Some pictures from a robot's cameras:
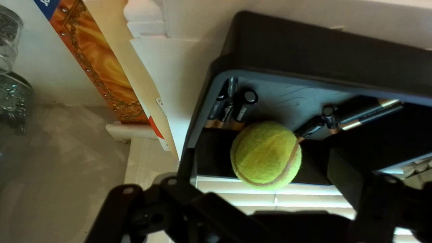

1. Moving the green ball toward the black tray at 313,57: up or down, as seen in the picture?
Up.
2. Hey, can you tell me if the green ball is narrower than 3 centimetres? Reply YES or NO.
NO.
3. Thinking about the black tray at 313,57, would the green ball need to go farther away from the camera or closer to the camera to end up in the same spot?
Closer.
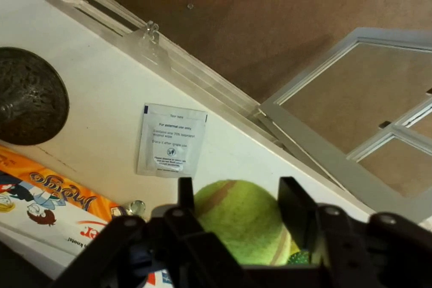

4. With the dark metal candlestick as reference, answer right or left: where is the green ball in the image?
Right.
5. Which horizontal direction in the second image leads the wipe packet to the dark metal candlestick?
Left.
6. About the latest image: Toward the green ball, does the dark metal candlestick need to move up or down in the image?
Down.
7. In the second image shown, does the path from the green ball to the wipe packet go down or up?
Up.
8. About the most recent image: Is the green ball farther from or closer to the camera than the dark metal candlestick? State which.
Closer.
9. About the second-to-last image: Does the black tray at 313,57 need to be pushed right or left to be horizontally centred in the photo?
Left.
